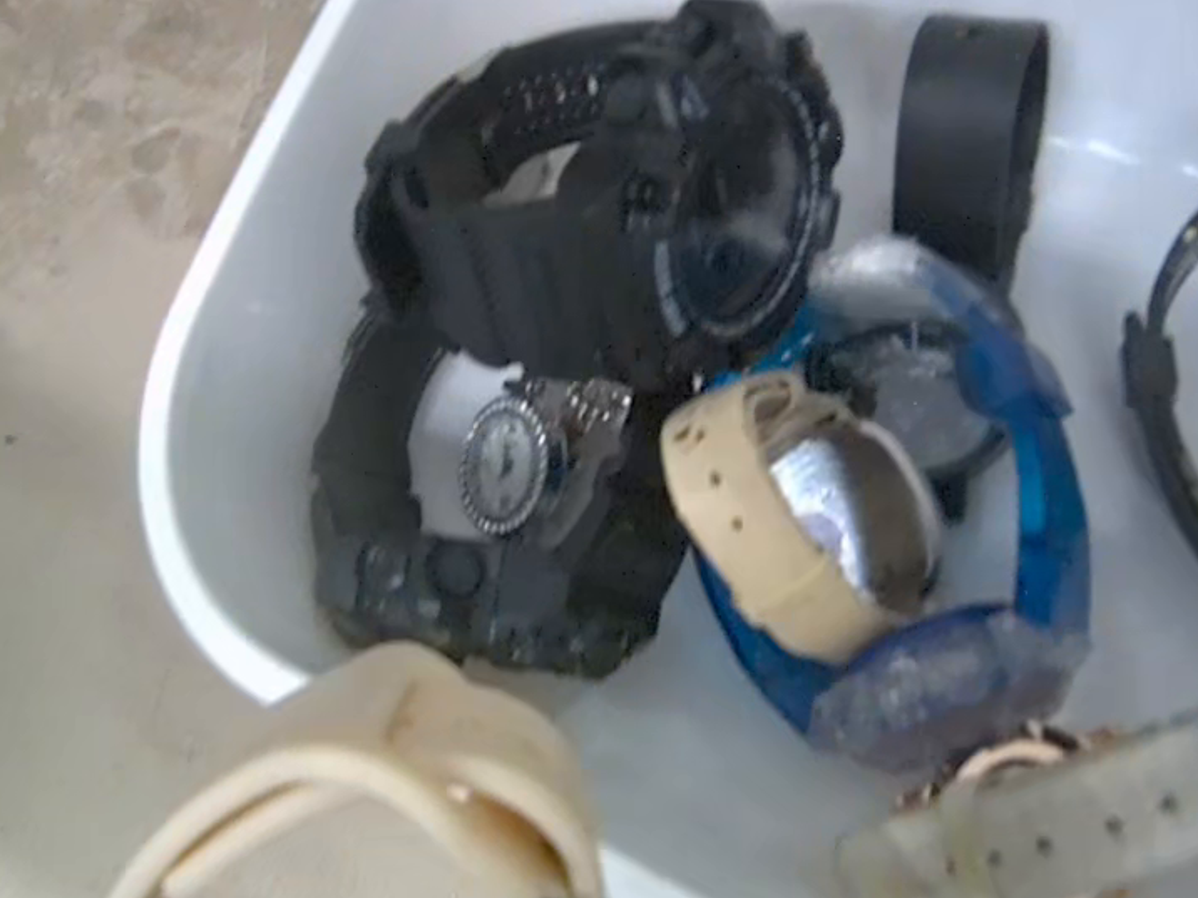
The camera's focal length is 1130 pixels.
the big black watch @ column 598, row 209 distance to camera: 6.3 in
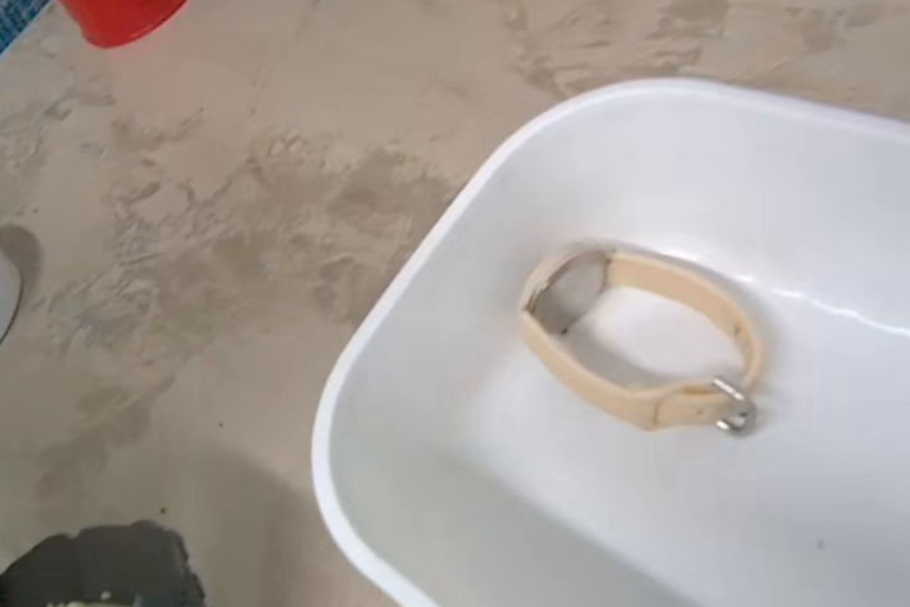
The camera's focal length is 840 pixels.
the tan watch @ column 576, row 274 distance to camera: 11.1 in
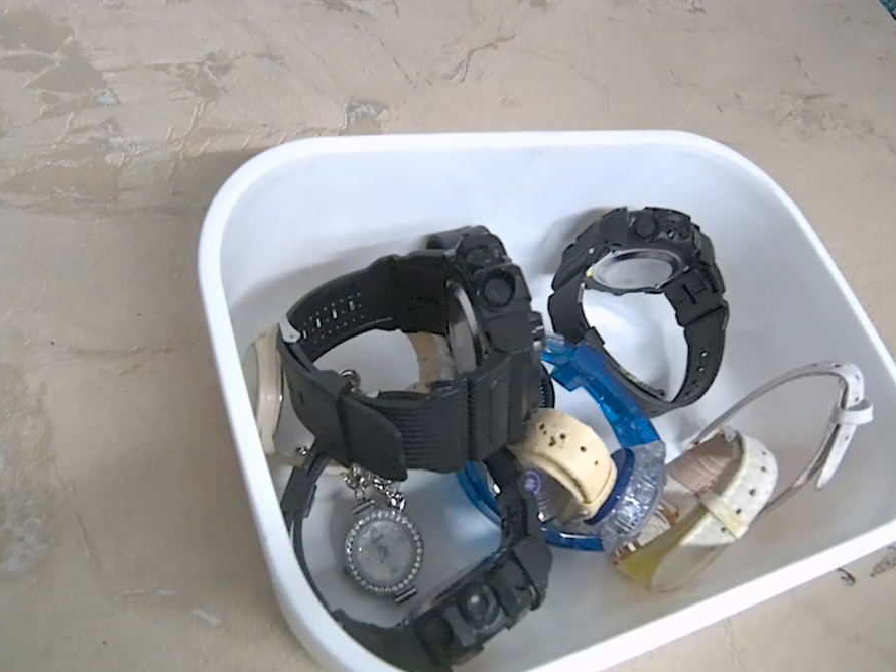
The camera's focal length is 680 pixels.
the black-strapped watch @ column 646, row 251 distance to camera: 10.7 in
